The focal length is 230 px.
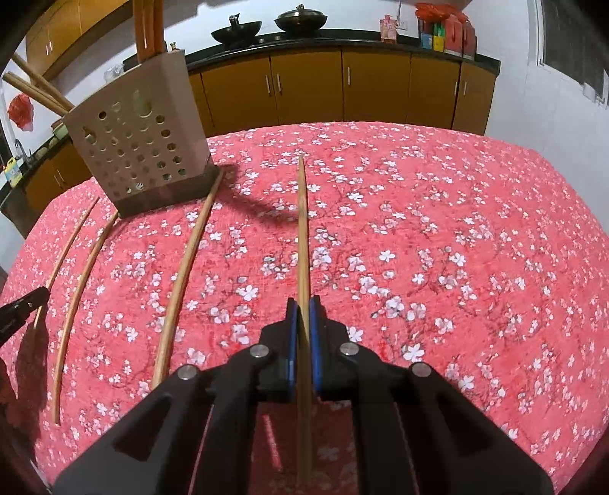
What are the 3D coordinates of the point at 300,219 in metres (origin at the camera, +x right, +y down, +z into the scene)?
(-0.003, -0.021, 0.173)

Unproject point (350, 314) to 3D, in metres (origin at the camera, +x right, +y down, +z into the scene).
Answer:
(0.026, 0.037, 0.126)

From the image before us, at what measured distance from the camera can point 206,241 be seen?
0.558 ft

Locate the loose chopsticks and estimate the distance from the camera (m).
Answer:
(182,267), 0.151 m

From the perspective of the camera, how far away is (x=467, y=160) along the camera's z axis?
9.24 inches

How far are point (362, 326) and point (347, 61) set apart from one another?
4.368ft

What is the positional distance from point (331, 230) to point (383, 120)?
1388 mm

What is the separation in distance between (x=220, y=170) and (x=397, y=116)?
4.531 feet

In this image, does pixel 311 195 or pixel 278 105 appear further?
pixel 278 105

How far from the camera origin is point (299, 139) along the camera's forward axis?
27.2 centimetres

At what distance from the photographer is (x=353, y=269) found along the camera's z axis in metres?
0.14

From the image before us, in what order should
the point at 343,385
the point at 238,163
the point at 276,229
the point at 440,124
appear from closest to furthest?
the point at 343,385
the point at 276,229
the point at 238,163
the point at 440,124

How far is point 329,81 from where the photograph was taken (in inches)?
40.34

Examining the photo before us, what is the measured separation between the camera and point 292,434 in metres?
0.09

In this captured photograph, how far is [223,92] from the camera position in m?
1.00

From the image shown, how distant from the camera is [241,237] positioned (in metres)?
0.17

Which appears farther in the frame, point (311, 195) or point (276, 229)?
point (311, 195)

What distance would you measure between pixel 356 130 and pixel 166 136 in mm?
235
